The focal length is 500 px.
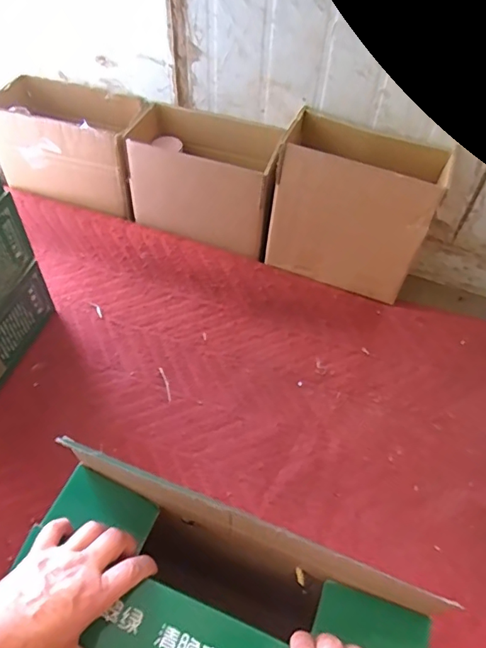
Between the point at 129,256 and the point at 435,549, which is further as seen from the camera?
the point at 129,256

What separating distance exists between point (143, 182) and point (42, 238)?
0.26m

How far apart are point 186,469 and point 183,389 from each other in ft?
0.47

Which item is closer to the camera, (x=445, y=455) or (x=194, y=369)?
(x=445, y=455)

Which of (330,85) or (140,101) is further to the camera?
(140,101)

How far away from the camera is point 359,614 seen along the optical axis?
44.6 cm

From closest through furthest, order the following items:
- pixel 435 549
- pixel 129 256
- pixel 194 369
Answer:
pixel 435 549
pixel 194 369
pixel 129 256

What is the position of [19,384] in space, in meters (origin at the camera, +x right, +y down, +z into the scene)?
(-0.388, 0.106, 0.869)

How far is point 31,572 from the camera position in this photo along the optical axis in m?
0.39

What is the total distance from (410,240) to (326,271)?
0.566 feet

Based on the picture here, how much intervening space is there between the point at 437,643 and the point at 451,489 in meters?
0.22

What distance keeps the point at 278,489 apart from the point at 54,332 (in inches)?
19.75

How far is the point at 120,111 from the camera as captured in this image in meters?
1.02

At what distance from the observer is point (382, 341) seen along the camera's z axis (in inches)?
36.59

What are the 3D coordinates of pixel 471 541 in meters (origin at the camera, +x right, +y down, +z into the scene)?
(0.337, 0.322, 0.736)

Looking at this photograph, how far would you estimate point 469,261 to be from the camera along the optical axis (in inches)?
39.28

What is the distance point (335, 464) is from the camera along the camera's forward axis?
80.1 centimetres

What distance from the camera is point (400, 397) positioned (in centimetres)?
86.4

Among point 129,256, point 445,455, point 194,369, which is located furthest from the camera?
point 129,256

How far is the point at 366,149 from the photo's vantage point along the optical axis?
35.87 inches

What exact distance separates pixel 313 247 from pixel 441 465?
43.0cm

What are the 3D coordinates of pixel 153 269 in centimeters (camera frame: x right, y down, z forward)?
(-17.6, -10.7, 98.5)

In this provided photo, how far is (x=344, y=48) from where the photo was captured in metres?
0.79
